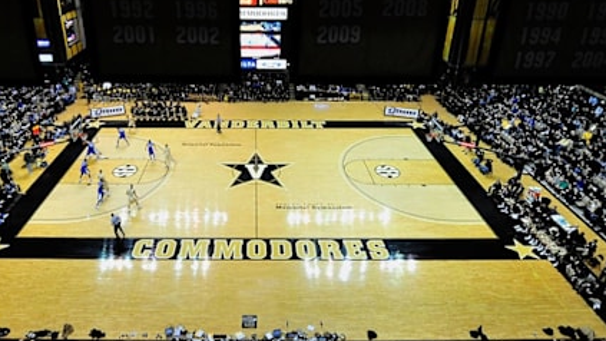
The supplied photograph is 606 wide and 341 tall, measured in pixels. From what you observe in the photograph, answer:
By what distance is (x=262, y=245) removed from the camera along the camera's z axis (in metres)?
21.2

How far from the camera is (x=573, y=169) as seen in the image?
92.9 feet

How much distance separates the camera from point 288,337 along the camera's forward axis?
16.4 metres

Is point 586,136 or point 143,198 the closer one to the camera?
point 143,198

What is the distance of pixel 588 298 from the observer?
1990cm

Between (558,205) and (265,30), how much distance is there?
20.5m

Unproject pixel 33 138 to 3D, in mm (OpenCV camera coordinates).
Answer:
(-17710, -2111, 29708)

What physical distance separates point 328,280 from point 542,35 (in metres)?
14.2

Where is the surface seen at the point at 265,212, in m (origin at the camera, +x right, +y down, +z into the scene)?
(-1.90, 2.05, 23.66)

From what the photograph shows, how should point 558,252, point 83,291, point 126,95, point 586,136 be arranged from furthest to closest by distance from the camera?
point 126,95, point 586,136, point 558,252, point 83,291

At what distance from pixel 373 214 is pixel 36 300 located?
1540 cm

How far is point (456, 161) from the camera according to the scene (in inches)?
1205

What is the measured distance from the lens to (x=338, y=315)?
59.0 feet

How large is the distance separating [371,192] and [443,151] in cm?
801

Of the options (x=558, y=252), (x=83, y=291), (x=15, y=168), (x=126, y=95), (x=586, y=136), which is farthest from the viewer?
(x=126, y=95)

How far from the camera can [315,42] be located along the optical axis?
21.9ft

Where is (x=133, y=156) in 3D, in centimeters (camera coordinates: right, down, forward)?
(-1050, -85, 2873)

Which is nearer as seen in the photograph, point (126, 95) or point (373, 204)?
point (373, 204)

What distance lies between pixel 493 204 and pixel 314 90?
762 inches

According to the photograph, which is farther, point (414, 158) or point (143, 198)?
point (414, 158)

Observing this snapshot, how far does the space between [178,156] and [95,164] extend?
4.98 metres

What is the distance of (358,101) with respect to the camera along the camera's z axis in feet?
132

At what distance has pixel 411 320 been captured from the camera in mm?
18066
